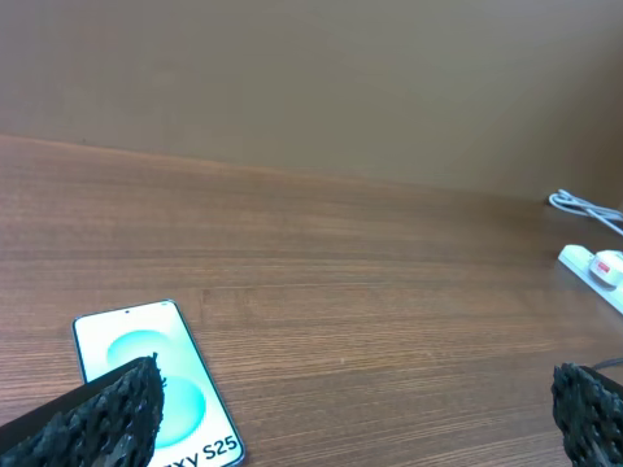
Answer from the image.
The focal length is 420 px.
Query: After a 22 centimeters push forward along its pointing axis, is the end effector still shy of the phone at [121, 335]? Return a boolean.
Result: false
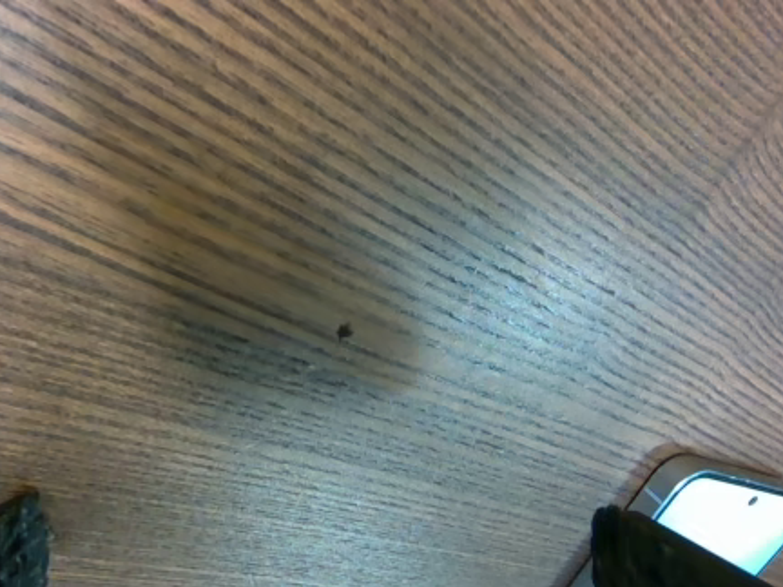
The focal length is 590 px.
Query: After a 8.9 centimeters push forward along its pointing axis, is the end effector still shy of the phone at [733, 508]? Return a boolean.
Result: false
